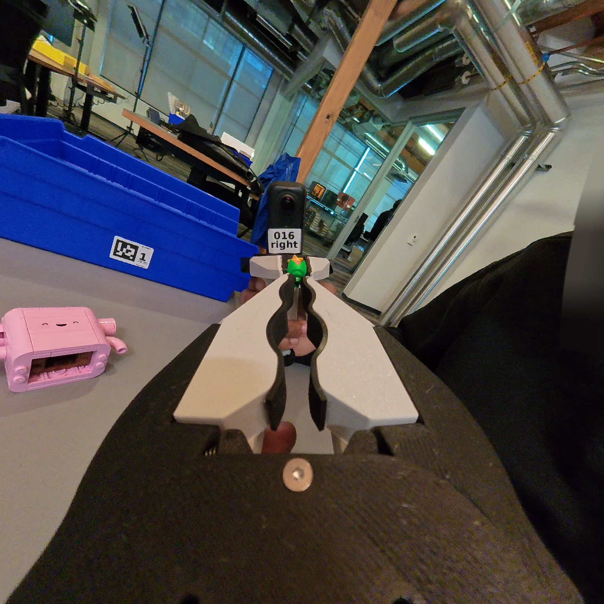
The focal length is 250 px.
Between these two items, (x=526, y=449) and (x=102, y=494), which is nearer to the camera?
(x=102, y=494)

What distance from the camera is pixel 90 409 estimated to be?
0.173m

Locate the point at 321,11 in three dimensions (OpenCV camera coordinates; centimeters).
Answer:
(24.4, -361.0, 314.9)

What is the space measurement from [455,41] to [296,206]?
3430 mm

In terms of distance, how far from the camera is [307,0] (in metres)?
3.080

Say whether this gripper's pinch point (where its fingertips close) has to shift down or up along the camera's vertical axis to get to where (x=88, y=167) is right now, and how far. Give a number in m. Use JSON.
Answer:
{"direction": "up", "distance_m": 0.194}

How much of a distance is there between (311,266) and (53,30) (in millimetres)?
6409

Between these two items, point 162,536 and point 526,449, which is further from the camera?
point 526,449

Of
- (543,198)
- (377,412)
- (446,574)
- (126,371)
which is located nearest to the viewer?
(446,574)

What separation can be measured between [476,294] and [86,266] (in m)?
0.488

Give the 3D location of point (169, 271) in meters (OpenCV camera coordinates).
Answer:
(-0.173, -0.039, 0.331)

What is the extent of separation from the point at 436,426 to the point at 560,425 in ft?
0.843

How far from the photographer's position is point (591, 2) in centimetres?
175.4

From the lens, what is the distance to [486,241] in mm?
2676

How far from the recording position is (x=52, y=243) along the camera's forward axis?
10.81 inches

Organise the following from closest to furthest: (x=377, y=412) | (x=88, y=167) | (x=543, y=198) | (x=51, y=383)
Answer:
1. (x=377, y=412)
2. (x=51, y=383)
3. (x=88, y=167)
4. (x=543, y=198)

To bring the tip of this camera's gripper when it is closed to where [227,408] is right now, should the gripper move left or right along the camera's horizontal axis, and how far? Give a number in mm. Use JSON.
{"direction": "left", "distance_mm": 19}

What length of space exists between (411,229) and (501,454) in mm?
3187

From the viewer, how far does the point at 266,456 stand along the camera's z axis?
0.174ft

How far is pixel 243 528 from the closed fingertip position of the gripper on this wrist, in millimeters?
122

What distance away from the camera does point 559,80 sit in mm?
2316

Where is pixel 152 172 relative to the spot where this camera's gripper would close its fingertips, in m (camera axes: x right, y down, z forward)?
(-0.251, -0.203, 0.272)

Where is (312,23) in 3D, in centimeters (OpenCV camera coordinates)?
(14.6, -374.6, 340.4)

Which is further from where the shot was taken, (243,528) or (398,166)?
(398,166)

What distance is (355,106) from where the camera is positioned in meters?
4.818

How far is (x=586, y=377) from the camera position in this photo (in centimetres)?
21.8

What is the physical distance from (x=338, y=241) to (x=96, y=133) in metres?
4.137
